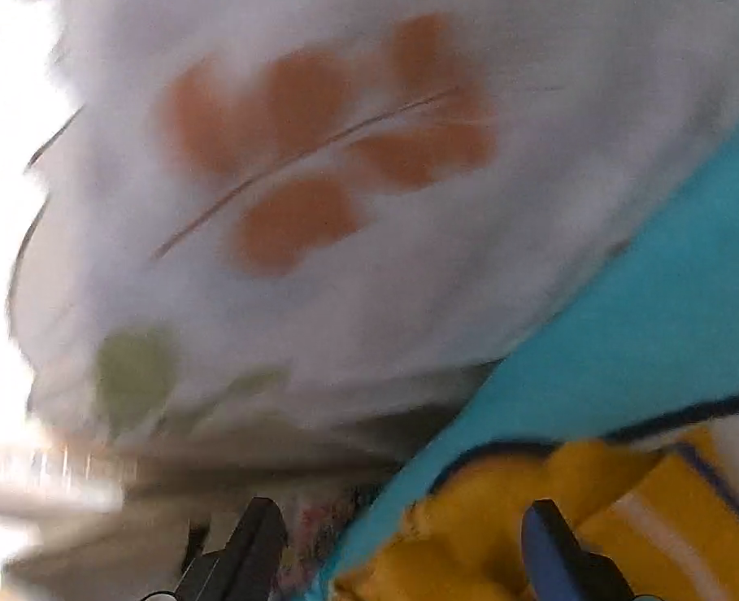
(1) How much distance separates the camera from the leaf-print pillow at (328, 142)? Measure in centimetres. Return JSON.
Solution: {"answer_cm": 11.2}
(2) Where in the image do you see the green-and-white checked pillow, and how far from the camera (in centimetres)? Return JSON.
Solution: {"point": null, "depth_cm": null}
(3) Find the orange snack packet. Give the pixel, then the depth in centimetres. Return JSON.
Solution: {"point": null, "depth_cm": null}
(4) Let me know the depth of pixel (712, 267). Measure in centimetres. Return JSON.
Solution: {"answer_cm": 12.6}
